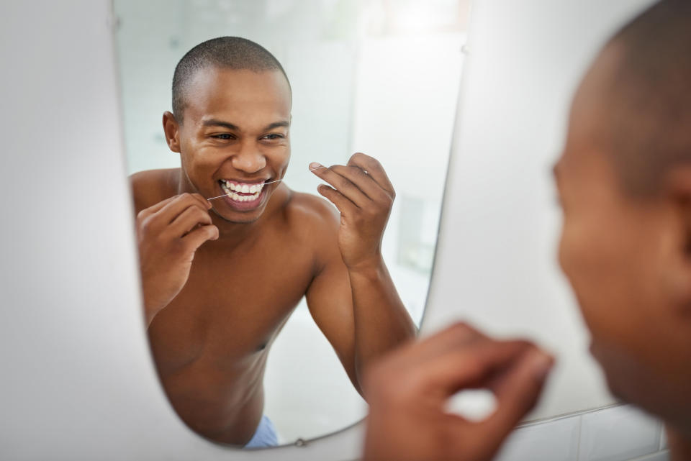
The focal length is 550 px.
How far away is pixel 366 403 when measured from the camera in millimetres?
846

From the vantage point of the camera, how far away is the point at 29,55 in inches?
23.7

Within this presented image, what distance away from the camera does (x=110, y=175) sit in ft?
2.15

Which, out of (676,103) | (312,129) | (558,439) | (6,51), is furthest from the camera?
(558,439)

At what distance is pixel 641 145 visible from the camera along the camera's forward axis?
1.15 ft

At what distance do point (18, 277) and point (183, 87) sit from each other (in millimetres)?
295

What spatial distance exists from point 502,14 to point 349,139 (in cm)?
38

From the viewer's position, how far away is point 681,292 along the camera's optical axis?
33 cm

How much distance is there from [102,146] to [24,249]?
150 mm

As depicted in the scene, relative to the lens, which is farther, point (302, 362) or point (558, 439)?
point (558, 439)

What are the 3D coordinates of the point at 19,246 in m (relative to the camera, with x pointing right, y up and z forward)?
(-0.38, -0.02, 0.64)

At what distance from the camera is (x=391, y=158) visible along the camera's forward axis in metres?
0.80

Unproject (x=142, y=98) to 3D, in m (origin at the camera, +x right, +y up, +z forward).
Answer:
(-0.23, 0.15, 0.63)

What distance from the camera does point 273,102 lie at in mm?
675

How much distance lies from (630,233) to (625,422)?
3.34ft

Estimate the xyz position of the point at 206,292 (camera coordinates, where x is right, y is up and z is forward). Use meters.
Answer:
(-0.18, -0.08, 0.71)

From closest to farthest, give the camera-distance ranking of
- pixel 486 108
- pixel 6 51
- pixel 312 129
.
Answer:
pixel 6 51
pixel 312 129
pixel 486 108

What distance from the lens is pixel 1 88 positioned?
1.97 feet

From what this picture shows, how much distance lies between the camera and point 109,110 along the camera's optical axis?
0.64m

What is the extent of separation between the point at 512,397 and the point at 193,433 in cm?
55

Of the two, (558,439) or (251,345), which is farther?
(558,439)

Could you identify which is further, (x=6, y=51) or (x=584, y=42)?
(x=584, y=42)

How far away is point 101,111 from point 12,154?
11 centimetres
